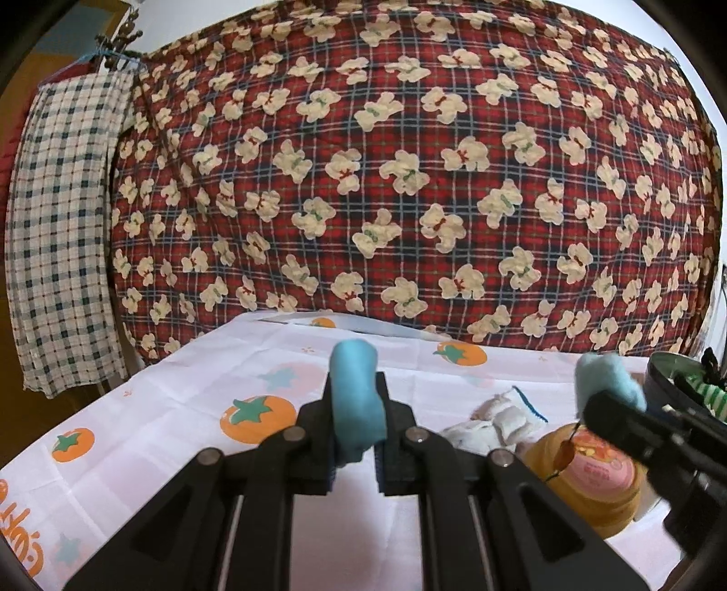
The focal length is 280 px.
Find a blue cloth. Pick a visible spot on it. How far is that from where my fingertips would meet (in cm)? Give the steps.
Where the fingertips would meet: at (355, 383), depth ≈ 13.1 cm
Blue cloth: at (355, 391), depth ≈ 8.1 cm
Forward = object depth - fingertip depth = 8.1 - 13.1 = -5.0 cm
Right of the fingertips ≈ 0.0 cm
Down from the fingertips ≈ -1.1 cm
Distance = √(forward² + right² + down²) = √((-5.0)² + 0.0² + (-1.1)²) = 5.1 cm
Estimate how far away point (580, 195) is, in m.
0.321
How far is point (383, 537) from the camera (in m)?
0.141
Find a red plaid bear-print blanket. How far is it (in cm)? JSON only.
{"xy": [409, 182], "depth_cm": 38.7}
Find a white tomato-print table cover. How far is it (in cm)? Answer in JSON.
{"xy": [182, 387], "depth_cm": 28.9}
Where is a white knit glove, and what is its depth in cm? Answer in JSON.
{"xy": [495, 418], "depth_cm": 21.9}
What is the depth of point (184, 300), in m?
0.594
